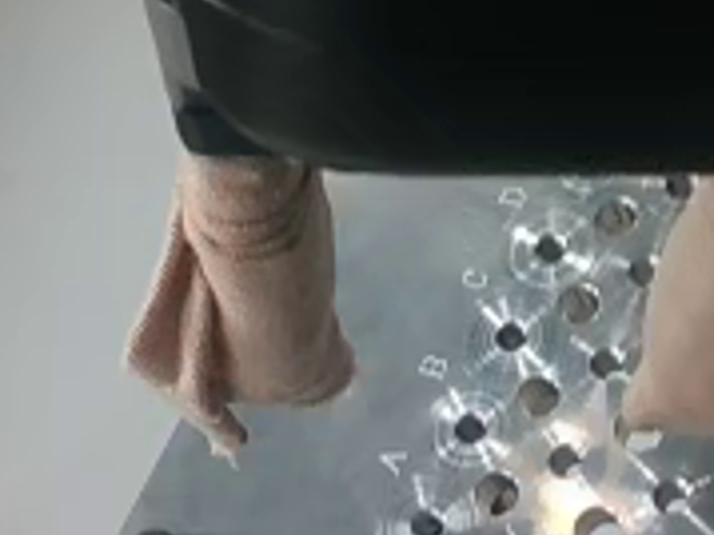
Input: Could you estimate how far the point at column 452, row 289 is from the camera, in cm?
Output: 24.1 cm
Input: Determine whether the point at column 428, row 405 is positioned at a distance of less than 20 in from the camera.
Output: yes
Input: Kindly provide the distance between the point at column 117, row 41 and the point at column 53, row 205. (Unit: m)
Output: 0.208 m
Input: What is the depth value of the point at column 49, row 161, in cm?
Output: 131.7 cm
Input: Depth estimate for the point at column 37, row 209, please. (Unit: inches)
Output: 50.8 in
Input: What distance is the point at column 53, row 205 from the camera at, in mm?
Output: 1285 mm
